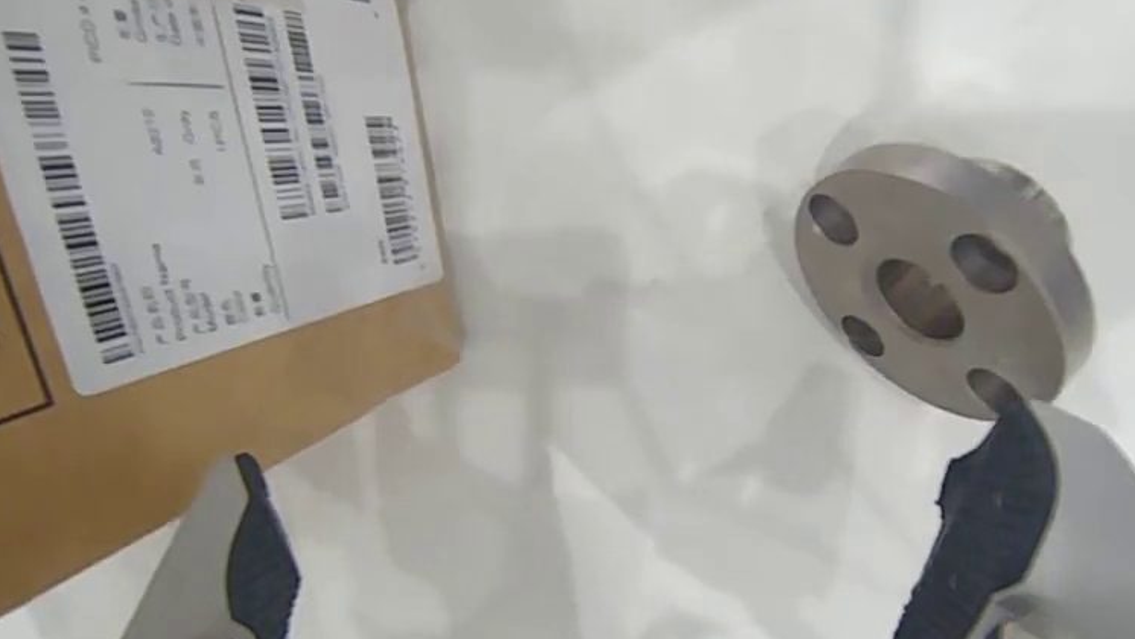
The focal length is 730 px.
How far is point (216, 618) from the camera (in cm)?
8.7
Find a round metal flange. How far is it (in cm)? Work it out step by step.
Position in the image: (934, 262)
Edges: (843, 164), (1062, 384)
Size in the image = √((1062 - 843)² + (384 - 164)²) = 310 px
Physical size ≈ 5.6 cm
Depth = focal length · physical size / size in the image = 730 · 5.6 / 310 = 13.2 cm
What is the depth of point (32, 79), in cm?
9.5
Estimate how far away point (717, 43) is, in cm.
14.8
